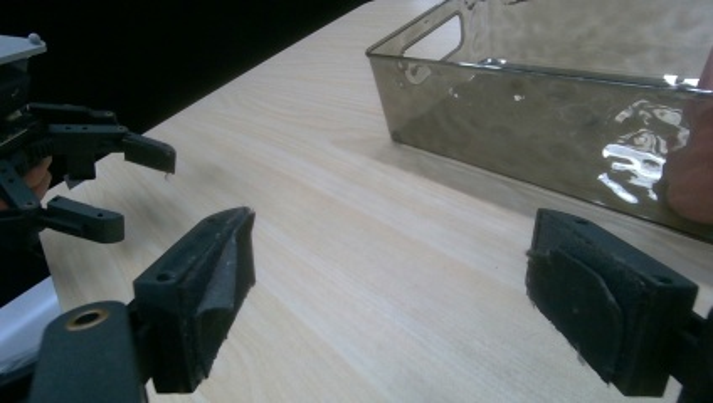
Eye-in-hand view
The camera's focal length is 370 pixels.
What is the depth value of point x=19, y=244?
0.214 m
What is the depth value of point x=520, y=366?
0.156 m
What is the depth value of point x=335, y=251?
0.235 m
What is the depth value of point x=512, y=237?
0.205 m
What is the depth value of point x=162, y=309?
0.064 m
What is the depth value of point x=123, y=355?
0.053 m
